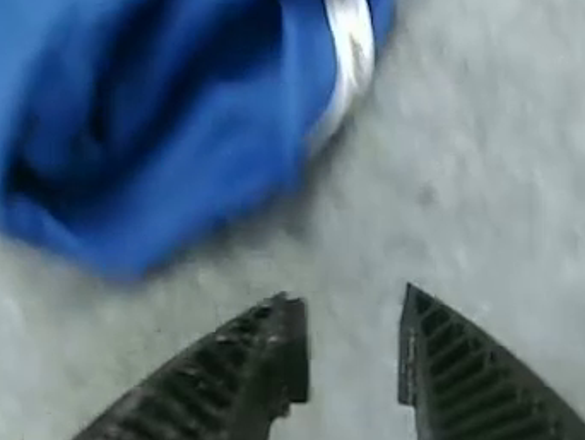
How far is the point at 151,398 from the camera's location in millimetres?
103

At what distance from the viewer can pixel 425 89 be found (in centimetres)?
19.8

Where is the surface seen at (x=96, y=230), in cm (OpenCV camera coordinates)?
(-5.1, 0.3, 20.6)

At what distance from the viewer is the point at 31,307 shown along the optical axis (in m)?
0.207

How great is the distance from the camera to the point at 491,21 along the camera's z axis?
0.198 m

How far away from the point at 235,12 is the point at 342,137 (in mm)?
43

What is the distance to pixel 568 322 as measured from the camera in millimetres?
181

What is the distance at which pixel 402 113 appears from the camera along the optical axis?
197 mm

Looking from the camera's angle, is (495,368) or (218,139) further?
(218,139)

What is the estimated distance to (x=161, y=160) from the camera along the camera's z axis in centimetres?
20.5

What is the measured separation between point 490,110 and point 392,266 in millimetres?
47

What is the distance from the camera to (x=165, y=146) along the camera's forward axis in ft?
0.674

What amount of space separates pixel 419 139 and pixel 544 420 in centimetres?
10.8

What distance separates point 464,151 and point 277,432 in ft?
0.271

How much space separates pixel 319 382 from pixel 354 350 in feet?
0.038

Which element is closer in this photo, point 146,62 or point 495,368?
point 495,368

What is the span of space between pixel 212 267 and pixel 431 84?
73 millimetres

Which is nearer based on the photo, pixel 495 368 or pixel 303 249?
pixel 495 368

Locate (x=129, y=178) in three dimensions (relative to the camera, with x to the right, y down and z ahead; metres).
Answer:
(-0.043, -0.011, 0.207)

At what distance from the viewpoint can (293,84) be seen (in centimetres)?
19.5

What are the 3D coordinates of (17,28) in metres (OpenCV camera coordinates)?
(-0.063, -0.044, 0.182)
